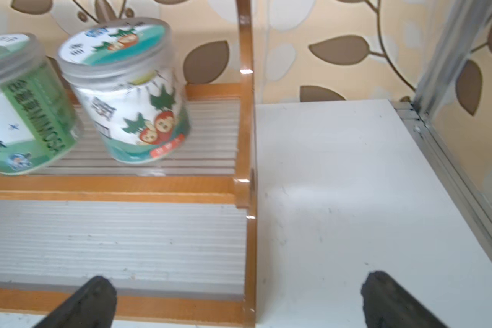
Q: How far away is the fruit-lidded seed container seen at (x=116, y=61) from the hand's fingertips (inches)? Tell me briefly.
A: 5.8 inches in a straight line.
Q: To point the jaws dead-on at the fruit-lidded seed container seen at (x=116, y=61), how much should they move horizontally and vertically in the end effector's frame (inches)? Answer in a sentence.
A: Shift 3.1 inches left and 2.3 inches up.
